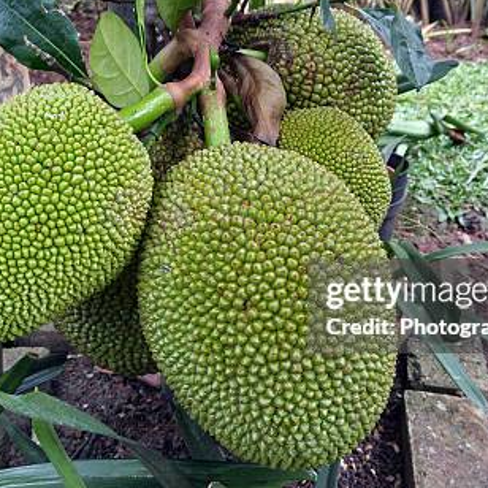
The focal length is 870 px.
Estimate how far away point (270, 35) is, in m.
1.139
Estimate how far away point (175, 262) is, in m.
0.881
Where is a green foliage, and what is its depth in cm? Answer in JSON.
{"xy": [34, 29], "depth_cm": 96.5}
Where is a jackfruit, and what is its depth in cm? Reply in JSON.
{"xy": [257, 305], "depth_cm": 84.2}
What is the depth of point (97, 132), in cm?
88.3
